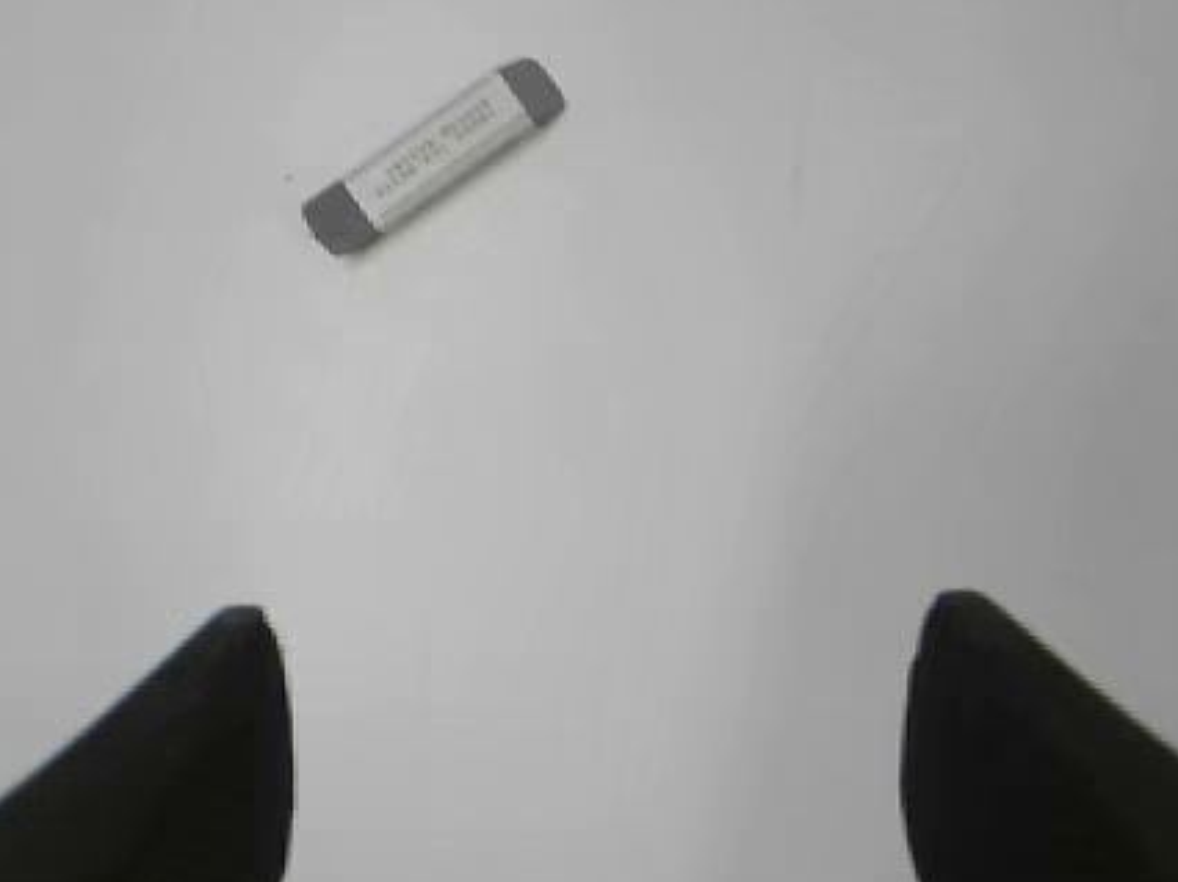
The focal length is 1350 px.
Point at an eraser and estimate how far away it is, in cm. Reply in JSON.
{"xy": [482, 123], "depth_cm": 31.0}
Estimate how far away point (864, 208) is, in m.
0.315
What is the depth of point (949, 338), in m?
0.315
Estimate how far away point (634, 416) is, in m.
0.320
